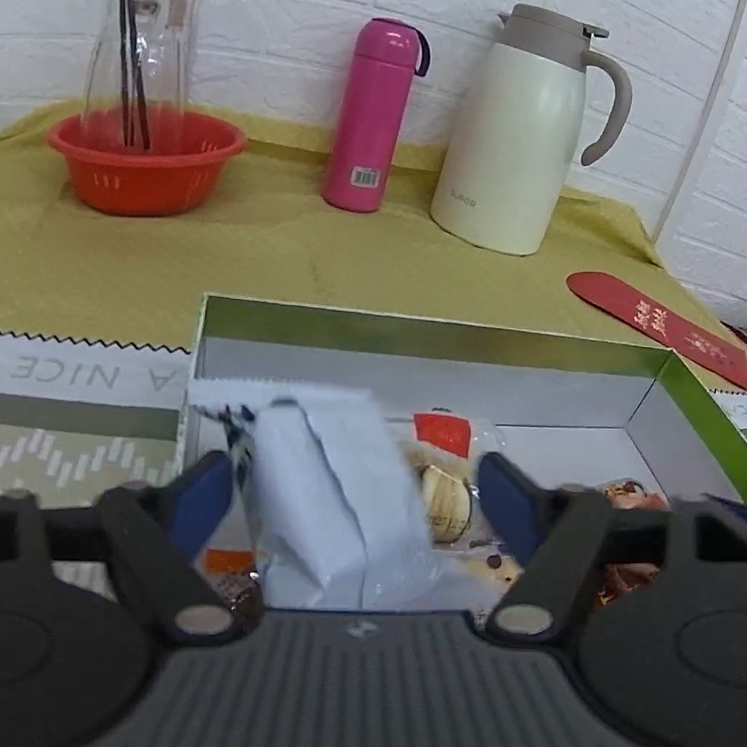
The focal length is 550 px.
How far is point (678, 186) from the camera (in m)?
0.686
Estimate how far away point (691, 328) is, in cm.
52.6
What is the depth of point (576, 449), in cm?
31.2
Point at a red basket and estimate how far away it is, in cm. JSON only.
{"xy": [120, 184], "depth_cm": 40.2}
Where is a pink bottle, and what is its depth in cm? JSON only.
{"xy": [392, 52], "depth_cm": 47.5}
